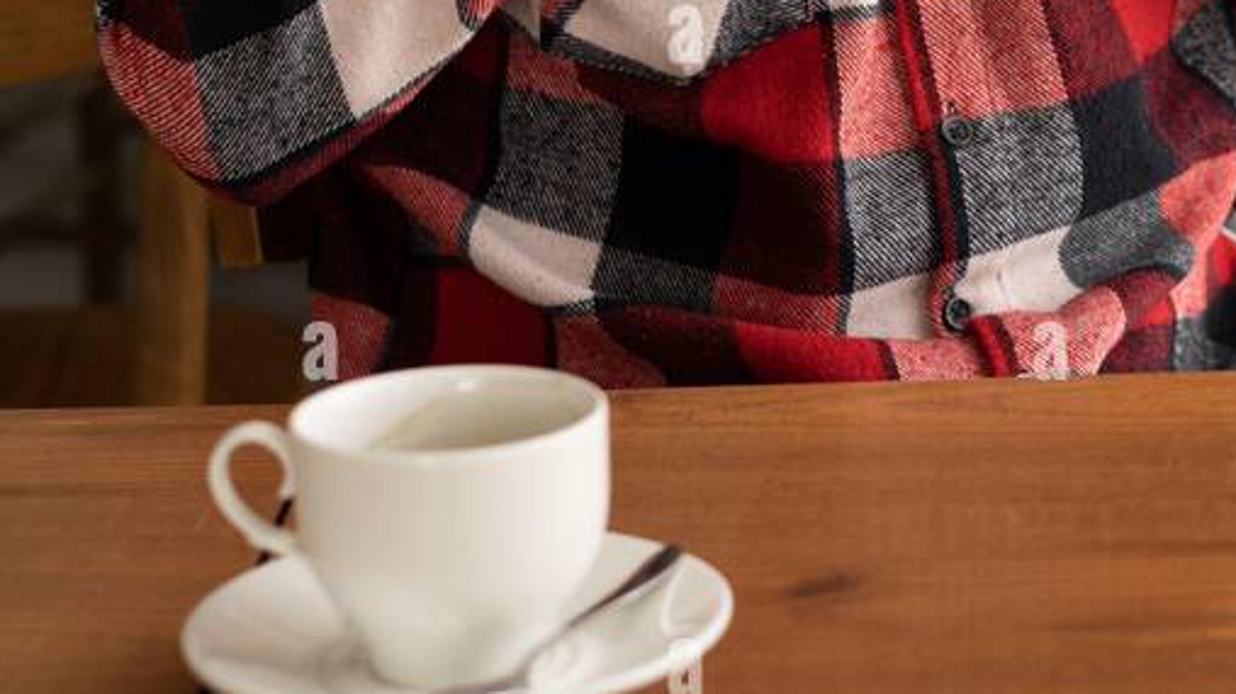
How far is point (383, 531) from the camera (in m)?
0.922
